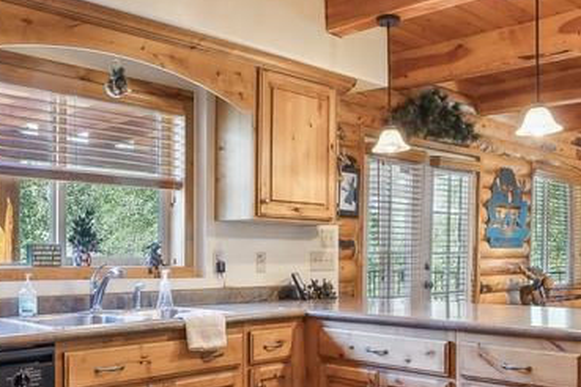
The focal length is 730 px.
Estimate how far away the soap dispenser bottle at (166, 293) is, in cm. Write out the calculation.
Opposite edges: (161, 268), (171, 317)
Real size ≈ 23.5 cm
Apparent size = √((171 - 161)² + (317 - 268)²) = 50 px
Depth = focal length · real size / apparent size = 730 · 23.5 / 50 = 343.1 cm
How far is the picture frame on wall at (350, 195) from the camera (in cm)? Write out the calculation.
Opposite edges: (349, 166), (349, 217)
Real size ≈ 31.8 cm
Apparent size = 217 - 166 = 51 px
Depth = focal length · real size / apparent size = 730 · 31.8 / 51 = 455.2 cm
